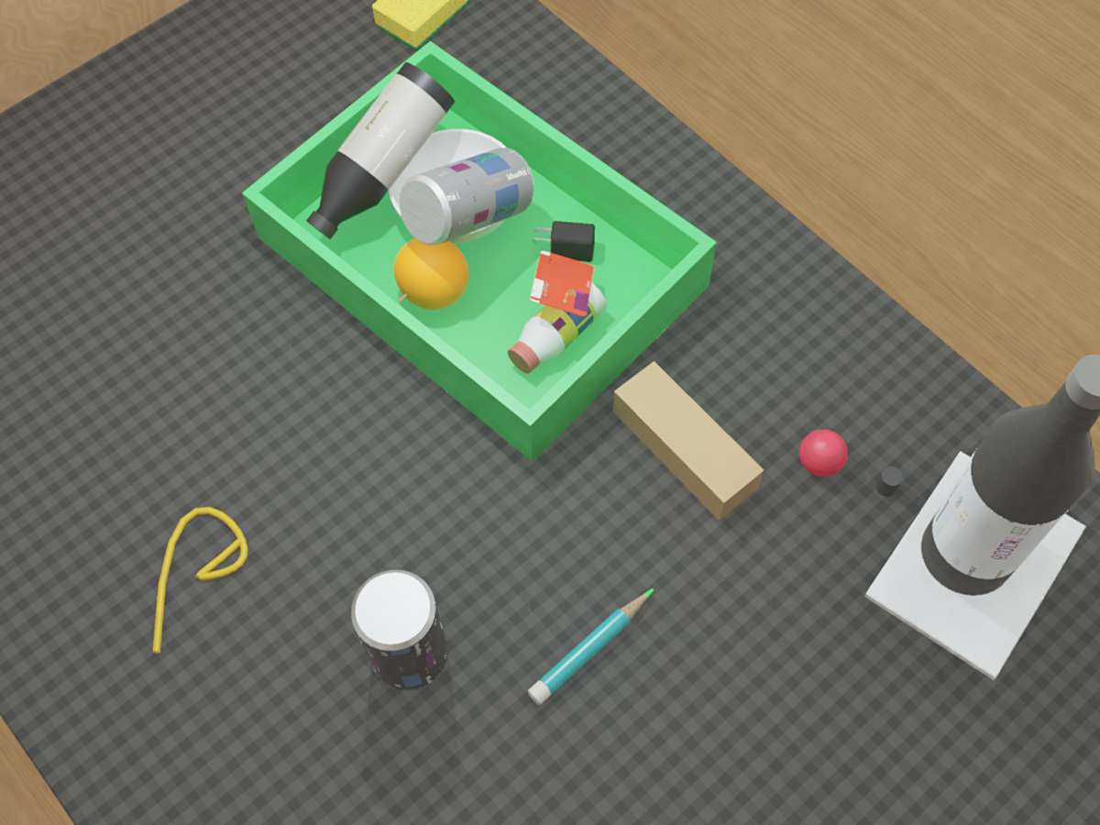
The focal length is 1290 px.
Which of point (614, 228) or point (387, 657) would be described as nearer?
point (387, 657)

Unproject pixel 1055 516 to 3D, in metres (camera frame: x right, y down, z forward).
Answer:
(0.356, 0.073, 0.908)

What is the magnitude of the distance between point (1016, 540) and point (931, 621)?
5.03 inches

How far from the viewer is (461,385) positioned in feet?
3.900

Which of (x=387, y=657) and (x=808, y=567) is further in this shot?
(x=808, y=567)

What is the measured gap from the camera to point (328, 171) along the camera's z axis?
1246mm

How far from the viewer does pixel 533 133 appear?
129.6 centimetres

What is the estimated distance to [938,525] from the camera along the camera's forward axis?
101.8cm

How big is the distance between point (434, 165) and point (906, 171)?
1277 millimetres

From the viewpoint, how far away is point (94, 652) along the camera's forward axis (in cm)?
112.0

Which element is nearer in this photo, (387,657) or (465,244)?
(387,657)

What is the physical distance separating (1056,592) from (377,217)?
0.744 metres

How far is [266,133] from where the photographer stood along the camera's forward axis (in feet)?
4.533

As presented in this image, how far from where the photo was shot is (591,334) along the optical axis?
1257mm

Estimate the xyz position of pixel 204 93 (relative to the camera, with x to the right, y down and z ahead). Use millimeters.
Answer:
(-377, -349, 1409)

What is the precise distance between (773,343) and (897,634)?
305 mm

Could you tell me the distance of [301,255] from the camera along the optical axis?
1259 millimetres

